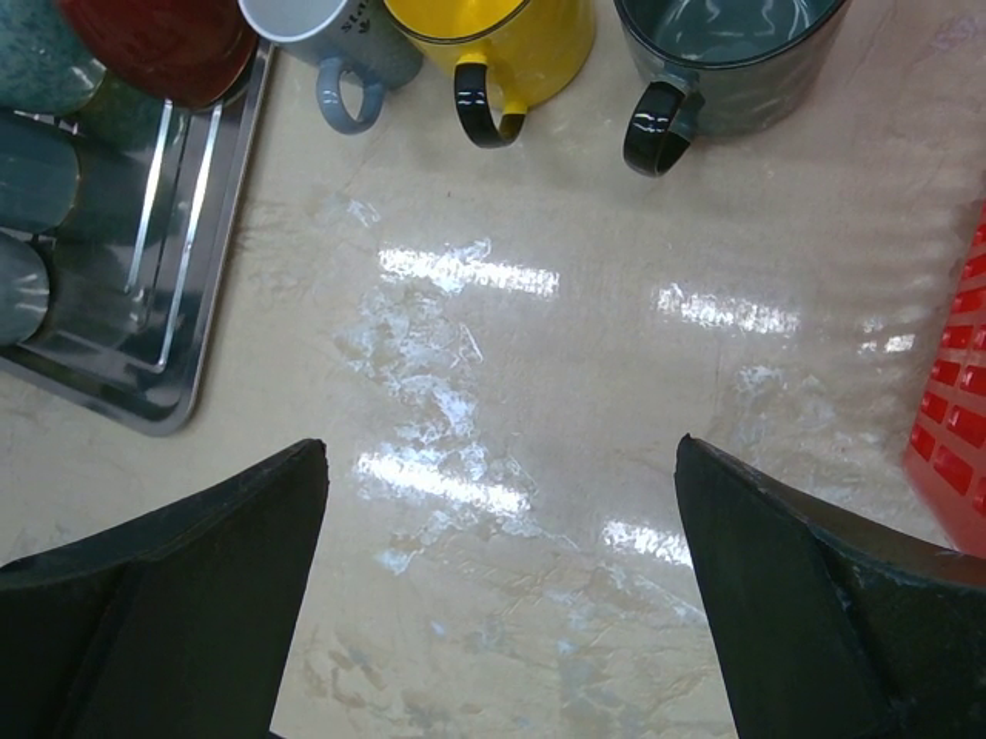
If the dark grey mug at [727, 65] were picked up and set down right beside the speckled grey mug at [50, 73], would it have moved mostly away from the camera or toward the camera?
Answer:
away from the camera
From the camera's angle, does the blue-grey mug at [344, 37] head right if it's pushed away from the speckled grey mug at [50, 73]?
Answer:
yes
To group a napkin with the speckled grey mug at [50, 73], which side of the photo, left or right, should it be placed on?
Answer:
left
If the wrist turned the camera toward the red mug at [179, 50], would it be turning right or left?
Answer:
left
If the dark grey mug at [727, 65] and the red mug at [179, 50] were lined up directly in front of the lens without changing how far each is from it, which would be at least partly hidden, the red mug at [179, 50] or the dark grey mug at [727, 65]?
Answer:
the red mug
Would the left-right distance between the red mug at [179, 50] and the blue-grey mug at [344, 37] start shrinking if the red mug at [179, 50] rolled toward the left of the picture?
Answer:
no
